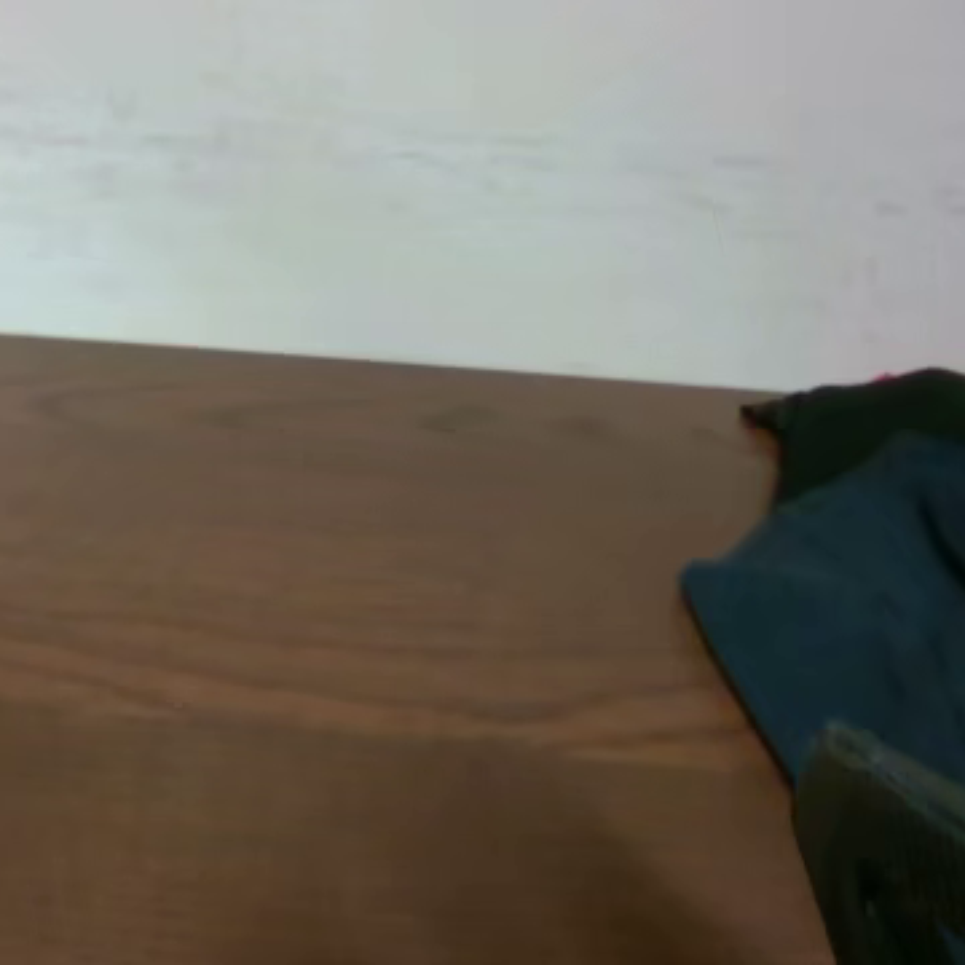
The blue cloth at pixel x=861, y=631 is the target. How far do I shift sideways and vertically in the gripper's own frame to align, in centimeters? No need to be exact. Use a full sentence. The sideways and vertical offset from the gripper's axis to the blue cloth at pixel x=861, y=631 is 21 centimetres right and 13 centimetres down.
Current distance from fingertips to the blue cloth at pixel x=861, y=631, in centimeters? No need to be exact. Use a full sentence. From the fingertips, the distance to the blue cloth at pixel x=861, y=631 comes to 34 centimetres.
